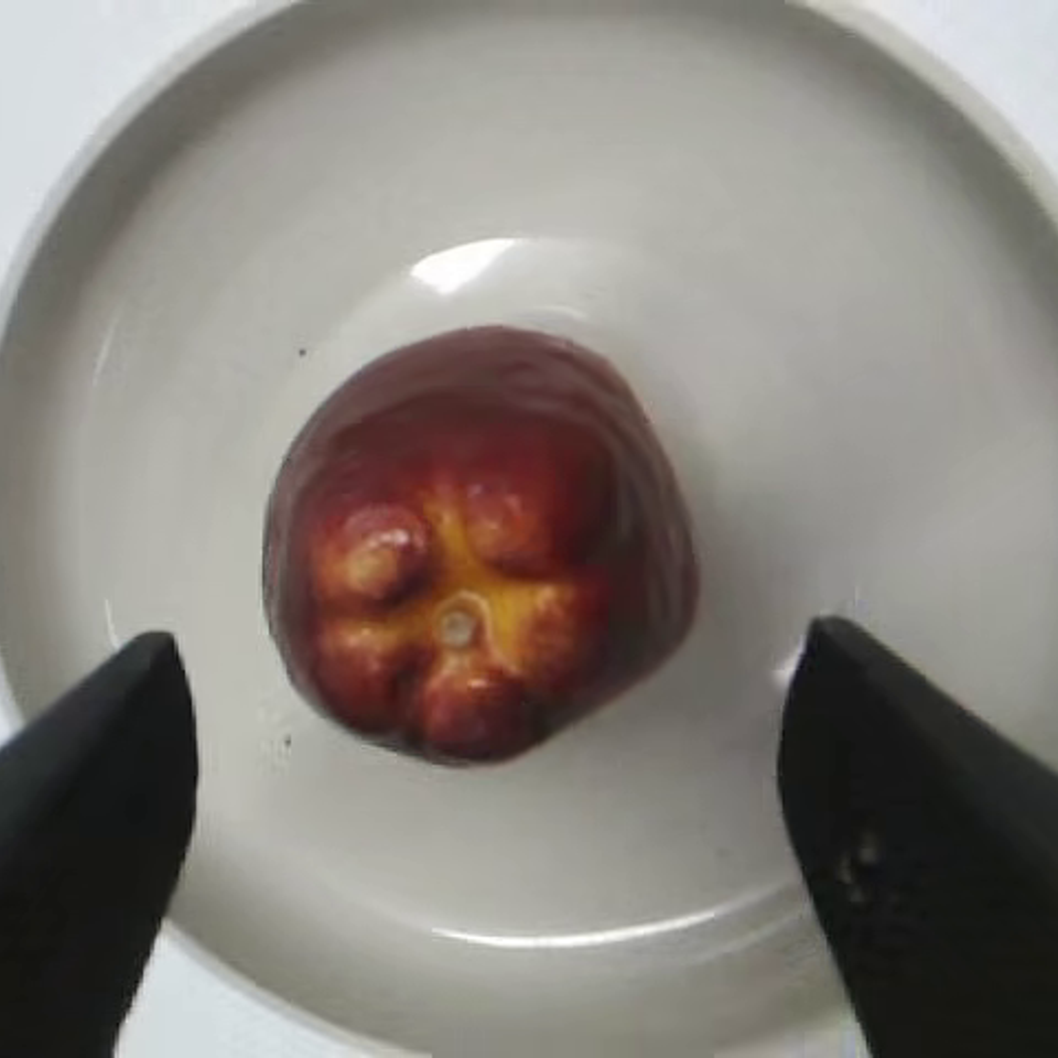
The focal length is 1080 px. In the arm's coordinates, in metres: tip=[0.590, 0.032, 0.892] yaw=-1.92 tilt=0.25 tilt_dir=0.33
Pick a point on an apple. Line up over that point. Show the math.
Apple: pixel (477, 541)
Where the gripper would land: (526, 625)
Offset right in the picture ~ -0.007 m
Offset up in the picture ~ 0.011 m
Picture right, in the arm's axes = (cos(yaw), sin(yaw)) = (cos(-1.92), sin(-1.92)) = (-0.342, -0.940)
Picture up, in the arm's axes = (-sin(yaw), cos(yaw)) = (0.940, -0.342)
Move = offset right * picture right + offset up * picture up = -0.007 * (-0.342, -0.940) + 0.011 * (0.940, -0.342) = (0.013, 0.003) m
Target = tip + move = (0.590, 0.032) + (0.013, 0.003) = (0.603, 0.035) m
Length of the move = sqrt(0.013**2 + 0.003**2) = 0.013 m
Lined up before the move (within 0.02 m)? 0.013 < 0.02, so yes
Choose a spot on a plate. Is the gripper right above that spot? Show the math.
Plate: pixel (944, 331)
Where the gripper would land: (526, 625)
Offset right in the picture ~ 0.071 m
Offset up in the picture ~ 0.034 m
Picture right, in the arm's axes = (cos(yaw), sin(yaw)) = (cos(-1.92), sin(-1.92)) = (-0.342, -0.940)
Picture up, in the arm's axes = (-sin(yaw), cos(yaw)) = (0.940, -0.342)
Move = offset right * picture right + offset up * picture up = 0.071 * (-0.342, -0.940) + 0.034 * (0.940, -0.342) = (0.008, -0.078) m
Target = tip + move = (0.590, 0.032) + (0.008, -0.078) = (0.598, -0.046) m
Length of the move = sqrt(0.008**2 + (-0.078)**2) = 0.078 m
Lined up (within 0.02 m)? 0.078 >= 0.02, so no
